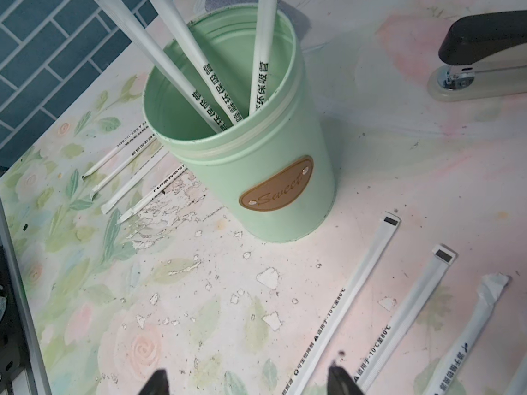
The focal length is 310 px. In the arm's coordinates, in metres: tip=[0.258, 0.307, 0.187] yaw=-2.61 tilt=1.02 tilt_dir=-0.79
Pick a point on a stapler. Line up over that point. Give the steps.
Stapler: pixel (519, 51)
Spot straight below the gripper: (327, 386)
Error right in the picture ≈ 0.179 m
Error up in the picture ≈ 0.212 m
Picture right, in the arm's axes = (cos(yaw), sin(yaw)) = (cos(-2.61), sin(-2.61)) = (-0.862, -0.507)
Picture up, in the arm's axes = (-sin(yaw), cos(yaw)) = (0.507, -0.862)
Move = error right × picture right + error up × picture up = 0.179 × (-0.862, -0.507) + 0.212 × (0.507, -0.862) = (-0.047, -0.273) m
Goal = tip + move = (0.258, 0.307) + (-0.047, -0.273) = (0.211, 0.034) m
Length of the move = √((-0.047)² + (-0.273)²) = 0.277 m
Lined up already (within 0.02 m)? 0.277 ≥ 0.02, so no
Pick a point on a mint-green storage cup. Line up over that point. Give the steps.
Mint-green storage cup: pixel (261, 164)
Spot straight below the gripper: (327, 386)
Error right in the picture ≈ -0.011 m
Error up in the picture ≈ 0.118 m
Picture right, in the arm's axes = (cos(yaw), sin(yaw)) = (cos(-2.61), sin(-2.61)) = (-0.862, -0.507)
Picture up, in the arm's axes = (-sin(yaw), cos(yaw)) = (0.507, -0.862)
Move = error right × picture right + error up × picture up = -0.011 × (-0.862, -0.507) + 0.118 × (0.507, -0.862) = (0.069, -0.096) m
Goal = tip + move = (0.258, 0.307) + (0.069, -0.096) = (0.327, 0.211) m
Length of the move = √(0.069² + (-0.096)²) = 0.118 m
Lined up already (within 0.02 m)? 0.118 ≥ 0.02, so no
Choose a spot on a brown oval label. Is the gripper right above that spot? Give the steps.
Brown oval label: pixel (283, 187)
Spot straight below the gripper: (327, 386)
Error right in the picture ≈ -0.005 m
Error up in the picture ≈ 0.120 m
Picture right, in the arm's axes = (cos(yaw), sin(yaw)) = (cos(-2.61), sin(-2.61)) = (-0.862, -0.507)
Picture up, in the arm's axes = (-sin(yaw), cos(yaw)) = (0.507, -0.862)
Move = error right × picture right + error up × picture up = -0.005 × (-0.862, -0.507) + 0.120 × (0.507, -0.862) = (0.065, -0.101) m
Goal = tip + move = (0.258, 0.307) + (0.065, -0.101) = (0.323, 0.206) m
Length of the move = √(0.065² + (-0.101)²) = 0.120 m
Lined up (within 0.02 m)? 0.120 ≥ 0.02, so no
